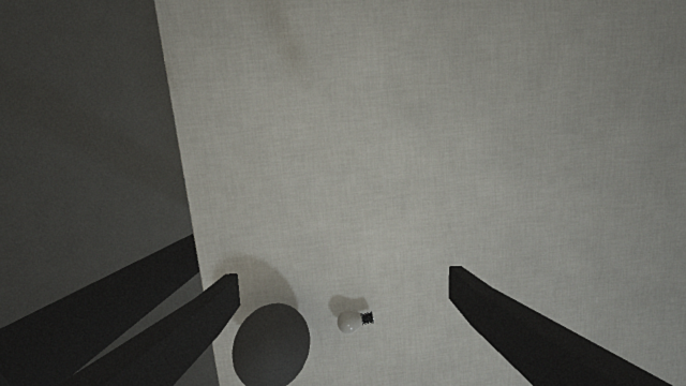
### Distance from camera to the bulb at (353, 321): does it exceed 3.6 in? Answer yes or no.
Yes.

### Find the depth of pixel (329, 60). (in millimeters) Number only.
221

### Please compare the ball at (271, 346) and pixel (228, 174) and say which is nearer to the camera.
ball at (271, 346)

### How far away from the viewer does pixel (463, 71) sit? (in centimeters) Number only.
22.9

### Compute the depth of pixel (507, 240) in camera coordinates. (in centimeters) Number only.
25.1

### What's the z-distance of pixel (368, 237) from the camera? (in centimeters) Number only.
24.2

